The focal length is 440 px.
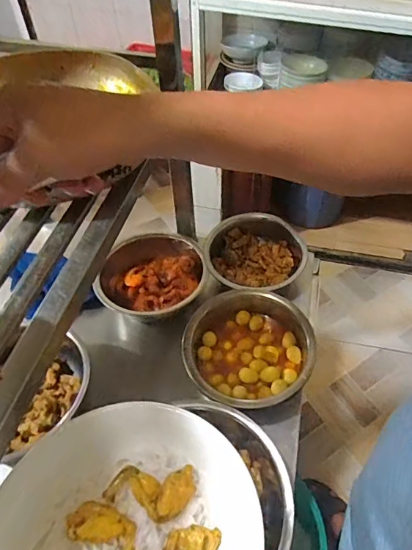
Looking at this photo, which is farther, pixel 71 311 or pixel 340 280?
pixel 340 280

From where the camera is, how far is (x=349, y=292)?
1644 mm

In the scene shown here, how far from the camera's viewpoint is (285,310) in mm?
687

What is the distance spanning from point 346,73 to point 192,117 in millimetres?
1415

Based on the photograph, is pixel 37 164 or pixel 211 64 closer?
pixel 37 164

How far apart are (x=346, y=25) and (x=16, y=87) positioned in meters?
1.26

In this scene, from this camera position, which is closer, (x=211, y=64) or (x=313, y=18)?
(x=313, y=18)

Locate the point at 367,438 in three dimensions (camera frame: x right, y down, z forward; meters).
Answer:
(0.506, 0.501, 1.327)

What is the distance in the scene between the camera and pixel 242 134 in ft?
0.99

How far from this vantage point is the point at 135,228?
173.3cm

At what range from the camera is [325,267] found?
5.617ft

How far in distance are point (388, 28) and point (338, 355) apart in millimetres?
1049

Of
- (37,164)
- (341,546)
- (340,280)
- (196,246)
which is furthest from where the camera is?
(340,280)

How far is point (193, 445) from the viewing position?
38.2 centimetres

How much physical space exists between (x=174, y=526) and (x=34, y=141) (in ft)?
0.99

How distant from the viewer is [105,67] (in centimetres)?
61.6

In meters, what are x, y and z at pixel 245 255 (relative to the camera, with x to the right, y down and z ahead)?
(0.081, -0.041, 0.835)

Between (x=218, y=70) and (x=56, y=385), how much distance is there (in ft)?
4.68

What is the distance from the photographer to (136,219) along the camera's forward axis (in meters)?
1.74

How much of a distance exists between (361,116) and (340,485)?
1239 mm

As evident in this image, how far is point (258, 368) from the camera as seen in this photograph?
2.142 ft

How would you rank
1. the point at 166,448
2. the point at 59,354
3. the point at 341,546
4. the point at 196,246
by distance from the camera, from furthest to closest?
1. the point at 196,246
2. the point at 59,354
3. the point at 341,546
4. the point at 166,448

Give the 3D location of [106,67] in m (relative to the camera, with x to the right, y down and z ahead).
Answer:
(-0.135, -0.292, 0.614)
